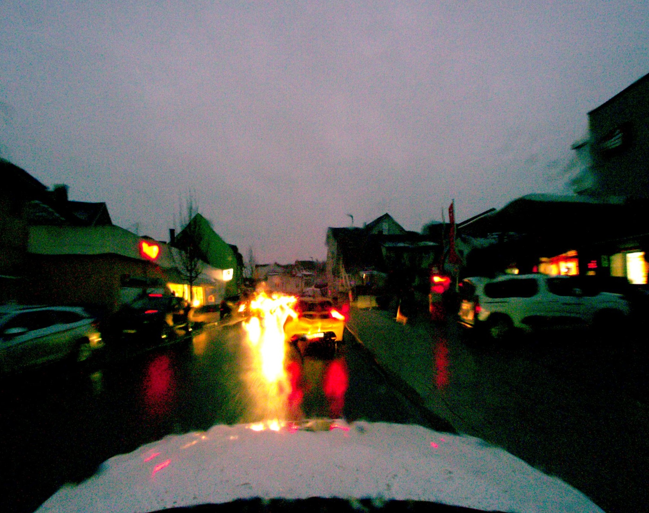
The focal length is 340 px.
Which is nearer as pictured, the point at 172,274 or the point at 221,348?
the point at 221,348

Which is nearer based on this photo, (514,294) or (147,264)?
(514,294)

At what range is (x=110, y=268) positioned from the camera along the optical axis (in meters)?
16.0

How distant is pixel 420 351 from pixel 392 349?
710 millimetres

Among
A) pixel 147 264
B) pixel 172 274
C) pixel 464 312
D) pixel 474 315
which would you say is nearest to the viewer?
pixel 474 315

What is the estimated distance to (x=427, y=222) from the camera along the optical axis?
64506mm

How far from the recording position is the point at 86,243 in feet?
51.5

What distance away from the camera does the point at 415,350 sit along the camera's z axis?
8.28 meters

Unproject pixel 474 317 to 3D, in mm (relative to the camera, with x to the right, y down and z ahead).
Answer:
(4316, 1774, 9924)

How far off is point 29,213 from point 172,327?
32.8 ft

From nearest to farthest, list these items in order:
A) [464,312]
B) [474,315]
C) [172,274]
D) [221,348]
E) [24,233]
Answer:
[221,348] → [474,315] → [464,312] → [24,233] → [172,274]

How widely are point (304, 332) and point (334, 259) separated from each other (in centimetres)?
5022

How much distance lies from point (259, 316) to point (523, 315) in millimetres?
19934

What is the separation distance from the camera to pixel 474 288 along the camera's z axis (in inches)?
388

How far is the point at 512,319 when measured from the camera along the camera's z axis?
9.60 m

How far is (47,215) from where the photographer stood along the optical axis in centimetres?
1910

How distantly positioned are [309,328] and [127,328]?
6837mm

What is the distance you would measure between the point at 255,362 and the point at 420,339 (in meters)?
5.19

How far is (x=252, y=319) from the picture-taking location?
26.1m

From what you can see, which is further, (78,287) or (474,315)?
(78,287)

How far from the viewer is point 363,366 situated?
6751mm

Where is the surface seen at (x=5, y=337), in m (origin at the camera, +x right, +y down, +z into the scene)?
(-5.80, 1.45, 5.73)

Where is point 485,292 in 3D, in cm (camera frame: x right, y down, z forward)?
(453, 102, 981)
